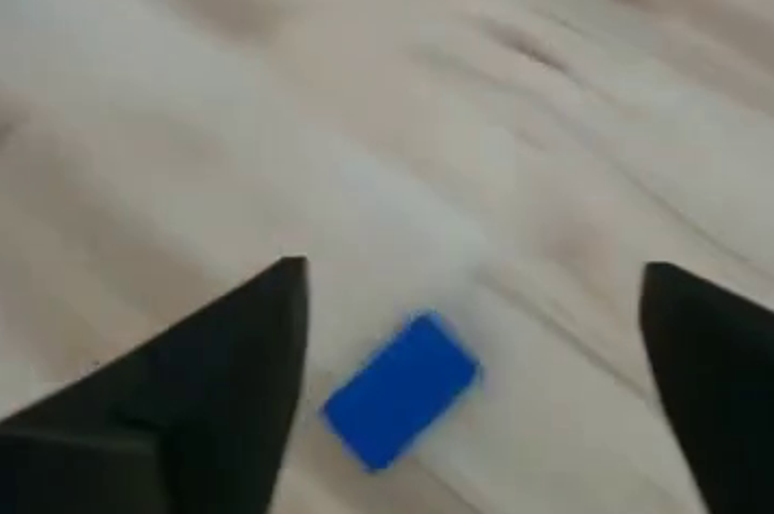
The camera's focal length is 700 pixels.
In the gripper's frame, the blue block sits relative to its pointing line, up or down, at 13.1 cm down.
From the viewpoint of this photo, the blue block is 28.6 cm away.
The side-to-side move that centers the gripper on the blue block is 1.5 cm left.
